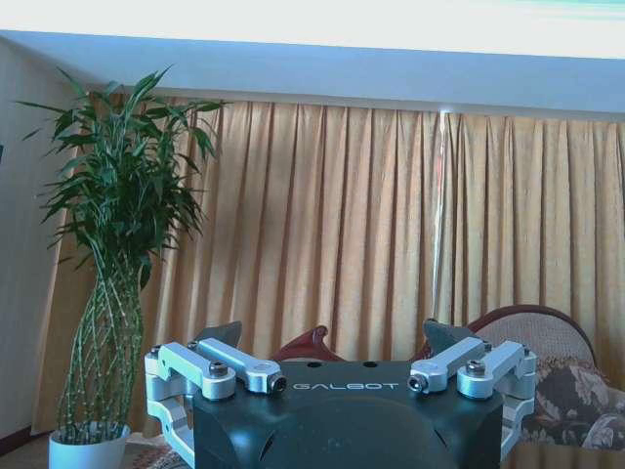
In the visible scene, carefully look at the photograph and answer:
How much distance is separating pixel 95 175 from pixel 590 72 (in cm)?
252.4

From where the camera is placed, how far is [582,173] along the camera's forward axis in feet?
8.546

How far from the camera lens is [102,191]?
1.801 metres

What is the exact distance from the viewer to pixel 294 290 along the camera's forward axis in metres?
2.540

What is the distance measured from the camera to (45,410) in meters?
2.459

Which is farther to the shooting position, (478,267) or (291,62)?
(478,267)

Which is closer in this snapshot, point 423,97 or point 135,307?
point 135,307

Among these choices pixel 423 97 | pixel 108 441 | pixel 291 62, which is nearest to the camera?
pixel 108 441

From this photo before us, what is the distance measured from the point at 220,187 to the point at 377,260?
46.29 inches

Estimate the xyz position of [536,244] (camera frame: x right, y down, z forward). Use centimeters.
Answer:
(148.3, 3.4, 255.3)

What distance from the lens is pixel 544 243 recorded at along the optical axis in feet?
8.395

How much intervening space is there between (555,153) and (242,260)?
7.424 ft

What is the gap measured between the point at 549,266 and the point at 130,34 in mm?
2833

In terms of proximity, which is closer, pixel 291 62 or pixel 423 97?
pixel 291 62

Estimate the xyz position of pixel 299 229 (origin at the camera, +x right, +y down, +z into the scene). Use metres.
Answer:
(-0.101, -0.071, 2.595)

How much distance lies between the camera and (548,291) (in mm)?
2507

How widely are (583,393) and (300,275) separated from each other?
1.600 metres

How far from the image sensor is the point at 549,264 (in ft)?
8.300

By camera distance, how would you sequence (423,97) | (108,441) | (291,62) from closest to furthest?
(108,441) → (291,62) → (423,97)

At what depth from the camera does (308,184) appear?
2.631 m

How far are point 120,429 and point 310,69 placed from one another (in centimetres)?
210.0

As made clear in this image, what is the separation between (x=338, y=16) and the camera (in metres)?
1.883

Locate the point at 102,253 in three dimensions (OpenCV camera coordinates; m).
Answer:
(-1.032, 0.068, 1.861)
